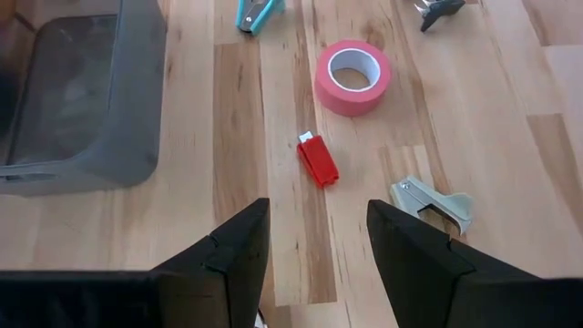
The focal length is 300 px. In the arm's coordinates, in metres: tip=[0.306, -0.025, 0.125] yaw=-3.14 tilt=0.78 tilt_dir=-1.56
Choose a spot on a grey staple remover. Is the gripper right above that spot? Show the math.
Grey staple remover: at (433, 198)
Where the gripper would land: (309, 260)
Offset right in the picture ~ 0.090 m
Offset up in the picture ~ 0.040 m
Picture right, in the arm's axes = (cos(yaw), sin(yaw)) = (cos(-3.14), sin(-3.14)) = (-1.000, -0.002)
Picture up, in the arm's axes = (-sin(yaw), cos(yaw)) = (0.002, -1.000)
Move = offset right * picture right + offset up * picture up = 0.090 * (-1.000, -0.002) + 0.040 * (0.002, -1.000) = (-0.090, -0.040) m
Target = tip + move = (0.306, -0.025) + (-0.090, -0.040) = (0.216, -0.065) m
Length of the move = sqrt((-0.090)**2 + (-0.040)**2) = 0.098 m
Lined up (within 0.02 m)? 0.098 >= 0.02, so no
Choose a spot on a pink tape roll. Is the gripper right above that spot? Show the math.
Pink tape roll: at (354, 76)
Where the gripper would land: (309, 260)
Offset right in the picture ~ 0.044 m
Offset up in the picture ~ 0.158 m
Picture right, in the arm's axes = (cos(yaw), sin(yaw)) = (cos(-3.14), sin(-3.14)) = (-1.000, -0.002)
Picture up, in the arm's axes = (-sin(yaw), cos(yaw)) = (0.002, -1.000)
Move = offset right * picture right + offset up * picture up = 0.044 * (-1.000, -0.002) + 0.158 * (0.002, -1.000) = (-0.044, -0.158) m
Target = tip + move = (0.306, -0.025) + (-0.044, -0.158) = (0.262, -0.183) m
Length of the move = sqrt((-0.044)**2 + (-0.158)**2) = 0.164 m
Lined up (within 0.02 m)? 0.164 >= 0.02, so no
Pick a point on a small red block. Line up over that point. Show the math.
Small red block: at (318, 162)
Where the gripper would land: (309, 260)
Offset right in the picture ~ 0.007 m
Offset up in the picture ~ 0.068 m
Picture right, in the arm's axes = (cos(yaw), sin(yaw)) = (cos(-3.14), sin(-3.14)) = (-1.000, -0.002)
Picture up, in the arm's axes = (-sin(yaw), cos(yaw)) = (0.002, -1.000)
Move = offset right * picture right + offset up * picture up = 0.007 * (-1.000, -0.002) + 0.068 * (0.002, -1.000) = (-0.007, -0.068) m
Target = tip + move = (0.306, -0.025) + (-0.007, -0.068) = (0.299, -0.093) m
Length of the move = sqrt((-0.007)**2 + (-0.068)**2) = 0.068 m
Lined up before moving (within 0.02 m)? 0.068 >= 0.02, so no
